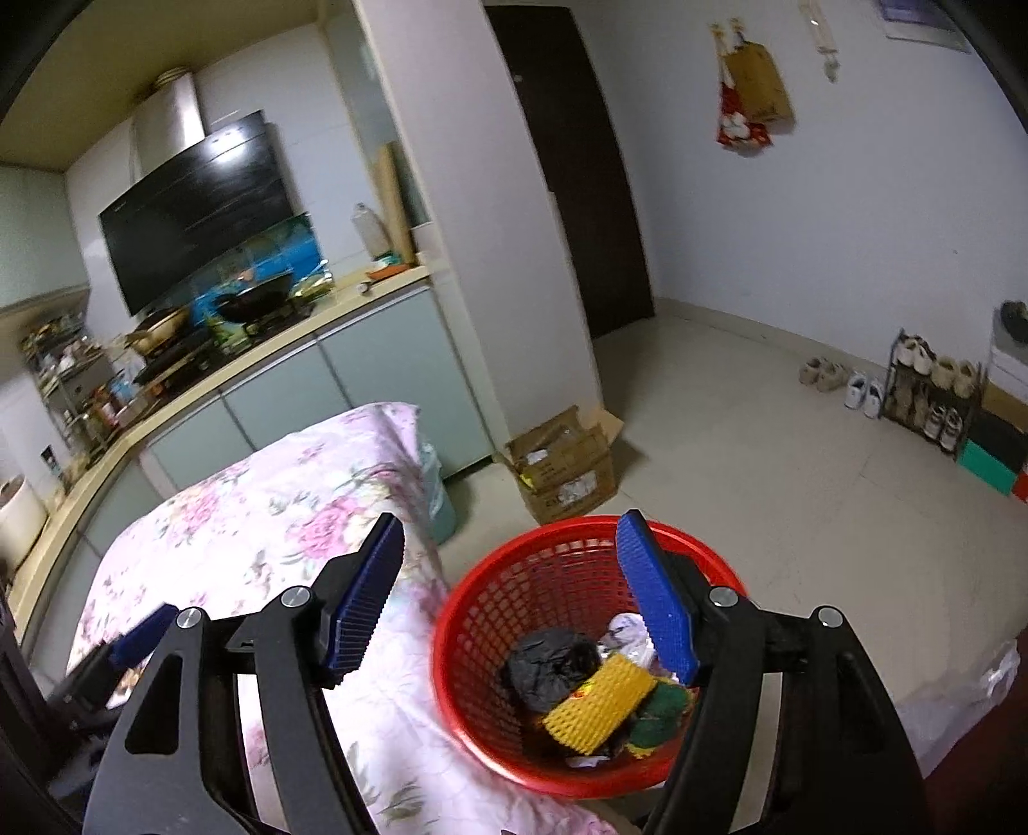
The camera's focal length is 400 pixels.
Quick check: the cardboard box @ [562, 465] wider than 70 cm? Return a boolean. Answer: false
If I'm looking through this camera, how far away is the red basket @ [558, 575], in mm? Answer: Close to 301 mm.
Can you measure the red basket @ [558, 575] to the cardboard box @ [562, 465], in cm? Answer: Somewhere around 76.2 cm.
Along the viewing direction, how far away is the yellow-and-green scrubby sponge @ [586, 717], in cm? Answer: Depth: 20.4 cm.
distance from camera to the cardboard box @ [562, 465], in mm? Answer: Its depth is about 1057 mm.
